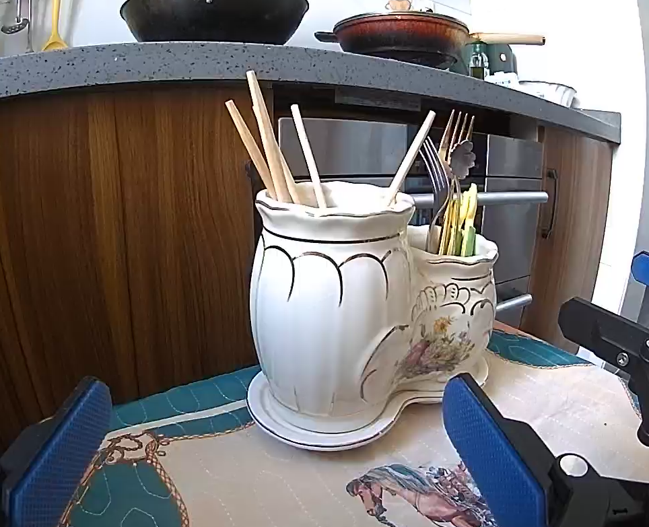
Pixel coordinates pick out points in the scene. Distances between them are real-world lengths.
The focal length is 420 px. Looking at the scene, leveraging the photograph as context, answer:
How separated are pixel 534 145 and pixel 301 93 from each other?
1.645ft

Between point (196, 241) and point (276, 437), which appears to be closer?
point (276, 437)

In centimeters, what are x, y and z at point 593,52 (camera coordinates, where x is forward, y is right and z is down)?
(92.0, 82.0, -61.2)

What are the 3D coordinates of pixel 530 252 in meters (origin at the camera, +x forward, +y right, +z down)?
(0.815, 0.444, -0.025)

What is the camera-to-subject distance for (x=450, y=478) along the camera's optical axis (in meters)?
0.218

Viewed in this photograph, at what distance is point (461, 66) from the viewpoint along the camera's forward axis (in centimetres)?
111.4

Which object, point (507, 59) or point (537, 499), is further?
point (507, 59)

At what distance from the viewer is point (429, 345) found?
244mm

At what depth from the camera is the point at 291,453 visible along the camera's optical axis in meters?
0.235

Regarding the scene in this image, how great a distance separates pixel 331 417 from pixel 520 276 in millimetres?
728

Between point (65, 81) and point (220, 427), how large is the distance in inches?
13.82

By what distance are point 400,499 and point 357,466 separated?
1.41 inches

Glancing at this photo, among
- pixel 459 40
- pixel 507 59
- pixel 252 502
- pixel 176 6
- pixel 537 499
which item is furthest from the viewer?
pixel 507 59

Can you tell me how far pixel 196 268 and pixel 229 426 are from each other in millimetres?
261

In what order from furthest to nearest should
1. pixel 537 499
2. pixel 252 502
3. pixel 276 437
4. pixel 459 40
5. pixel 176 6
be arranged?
pixel 459 40
pixel 176 6
pixel 276 437
pixel 252 502
pixel 537 499

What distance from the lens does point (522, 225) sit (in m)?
0.772

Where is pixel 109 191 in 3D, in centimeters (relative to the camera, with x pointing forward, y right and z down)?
(40.0, -23.0, -7.9)

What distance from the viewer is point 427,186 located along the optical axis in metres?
0.621

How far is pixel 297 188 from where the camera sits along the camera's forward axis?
0.811ft

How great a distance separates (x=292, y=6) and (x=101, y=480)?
2.491ft

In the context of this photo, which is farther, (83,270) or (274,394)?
(83,270)

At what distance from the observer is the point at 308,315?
198mm

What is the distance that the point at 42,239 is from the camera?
37.4 centimetres
